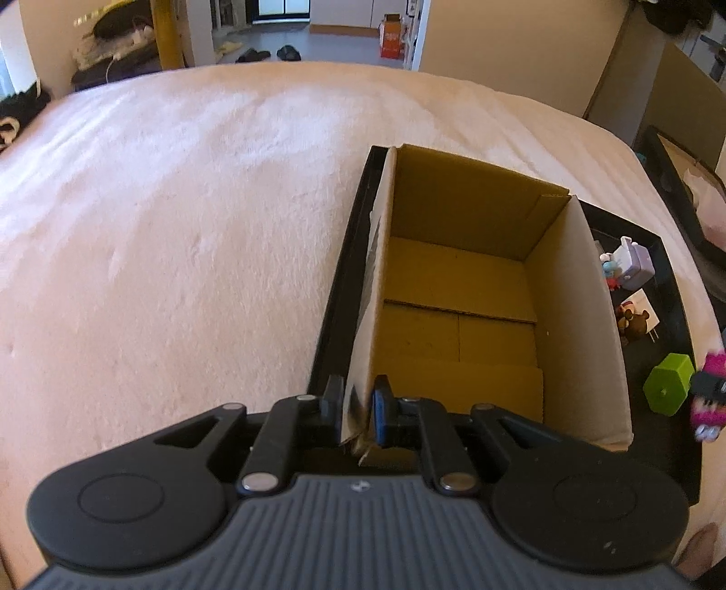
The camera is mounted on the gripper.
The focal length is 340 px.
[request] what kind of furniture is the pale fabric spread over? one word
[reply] Bed
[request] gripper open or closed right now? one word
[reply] Closed
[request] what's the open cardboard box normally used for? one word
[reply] Storage
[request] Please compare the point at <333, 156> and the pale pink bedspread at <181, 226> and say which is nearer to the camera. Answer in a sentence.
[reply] Of the point at <333, 156> and the pale pink bedspread at <181, 226>, the one in front from the camera's view is the pale pink bedspread at <181, 226>.
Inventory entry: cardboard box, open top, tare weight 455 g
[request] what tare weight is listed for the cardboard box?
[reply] 455 g
